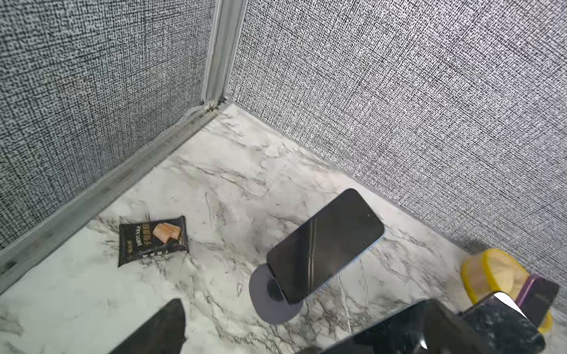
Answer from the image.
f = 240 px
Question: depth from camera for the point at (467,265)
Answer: ~0.527 m.

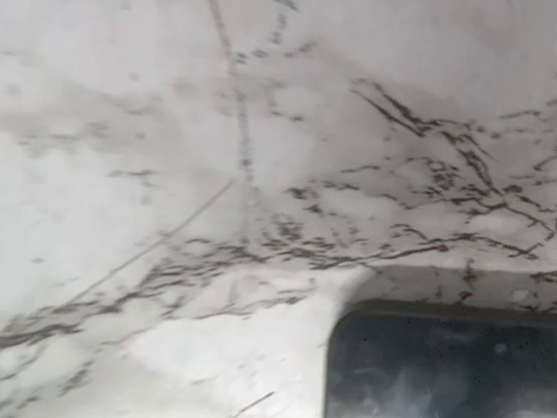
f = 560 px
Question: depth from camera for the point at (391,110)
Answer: ~0.136 m.

